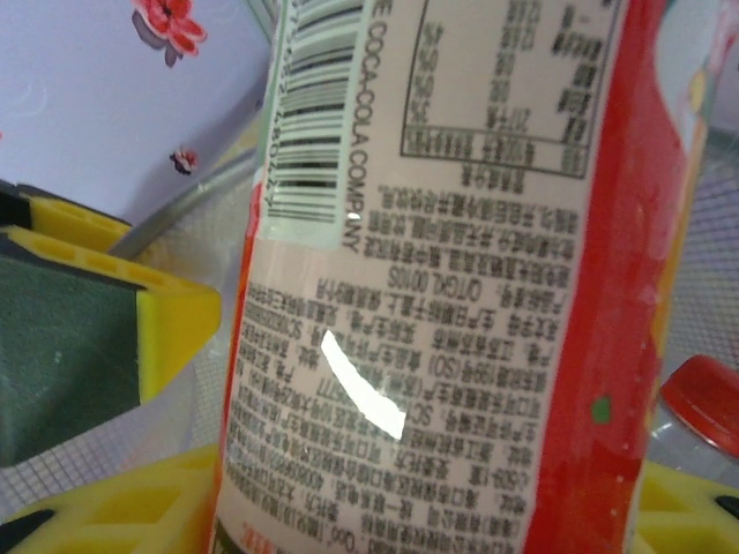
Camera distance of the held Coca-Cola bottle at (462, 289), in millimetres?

48mm

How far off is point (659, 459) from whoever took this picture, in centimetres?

15.1cm

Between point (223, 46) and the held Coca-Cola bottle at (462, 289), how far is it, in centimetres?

69.5cm

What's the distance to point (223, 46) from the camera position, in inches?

24.5in

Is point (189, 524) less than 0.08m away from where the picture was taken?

yep

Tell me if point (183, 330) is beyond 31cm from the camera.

nope

